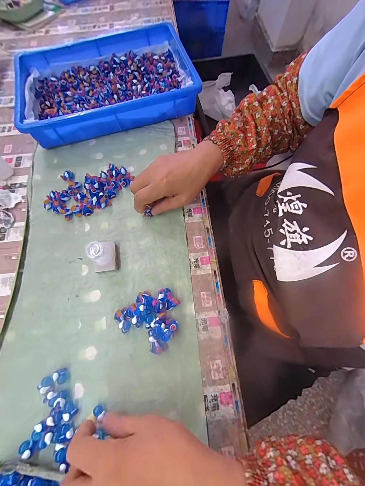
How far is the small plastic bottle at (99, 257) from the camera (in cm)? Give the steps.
Opposite edges: (97, 241), (97, 273)
Actual size ≈ 5.1 cm
Apparent size = 273 - 241 = 32 px
Focal length ≈ 190 px
Distance = focal length · actual size / apparent size = 190 · 5.1 / 32 = 30.3 cm
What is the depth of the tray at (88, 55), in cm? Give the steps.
Opposite edges: (13, 121), (201, 81)
Actual size ≈ 42.8 cm
Apparent size = √((201 - 13)² + (121 - 81)²) = 192 px
Distance = focal length · actual size / apparent size = 190 · 42.8 / 192 = 42.4 cm
